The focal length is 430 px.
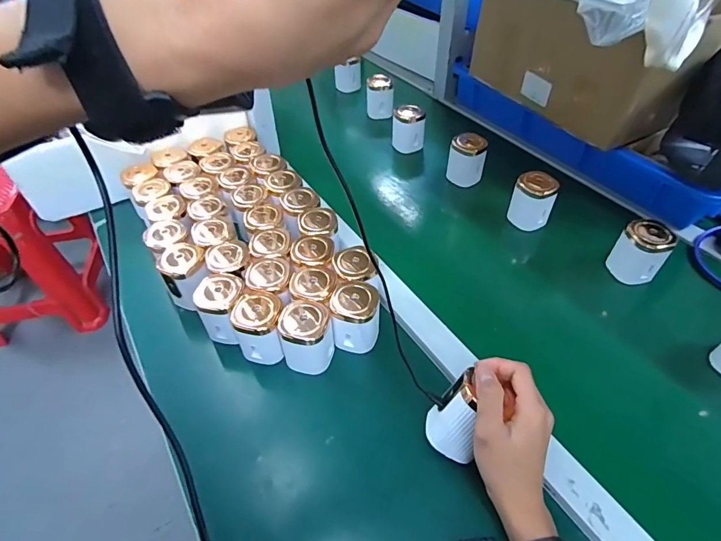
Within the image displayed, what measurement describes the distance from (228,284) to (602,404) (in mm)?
665

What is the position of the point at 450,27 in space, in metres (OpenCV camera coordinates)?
(0.181, -0.491, 0.860)

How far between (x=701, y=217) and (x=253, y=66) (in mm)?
732

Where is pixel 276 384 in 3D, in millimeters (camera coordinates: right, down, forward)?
(-100, 135, 504)

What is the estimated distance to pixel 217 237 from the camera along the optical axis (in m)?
0.588

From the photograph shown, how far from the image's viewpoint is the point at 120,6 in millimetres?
141

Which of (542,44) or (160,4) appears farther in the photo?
(542,44)

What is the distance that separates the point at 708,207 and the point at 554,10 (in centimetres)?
38.1

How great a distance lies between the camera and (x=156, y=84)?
0.495ft

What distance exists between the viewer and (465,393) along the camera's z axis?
38.5cm

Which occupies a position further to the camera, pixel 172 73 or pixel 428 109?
pixel 428 109

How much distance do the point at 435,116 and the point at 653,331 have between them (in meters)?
0.636

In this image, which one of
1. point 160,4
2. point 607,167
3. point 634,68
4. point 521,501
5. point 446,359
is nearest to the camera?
point 160,4

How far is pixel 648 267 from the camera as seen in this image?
1.856 ft

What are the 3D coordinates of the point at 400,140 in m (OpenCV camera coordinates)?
(0.076, -0.248, 0.810)

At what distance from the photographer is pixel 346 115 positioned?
41.03 inches

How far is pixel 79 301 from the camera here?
1388mm

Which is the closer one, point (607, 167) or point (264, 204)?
point (264, 204)

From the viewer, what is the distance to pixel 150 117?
0.157m

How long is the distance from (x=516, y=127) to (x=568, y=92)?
0.146 m

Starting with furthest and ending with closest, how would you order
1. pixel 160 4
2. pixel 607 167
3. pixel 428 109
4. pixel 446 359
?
pixel 428 109 → pixel 607 167 → pixel 446 359 → pixel 160 4

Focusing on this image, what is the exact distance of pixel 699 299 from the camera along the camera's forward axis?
2.218 ft

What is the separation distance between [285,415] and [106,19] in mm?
429
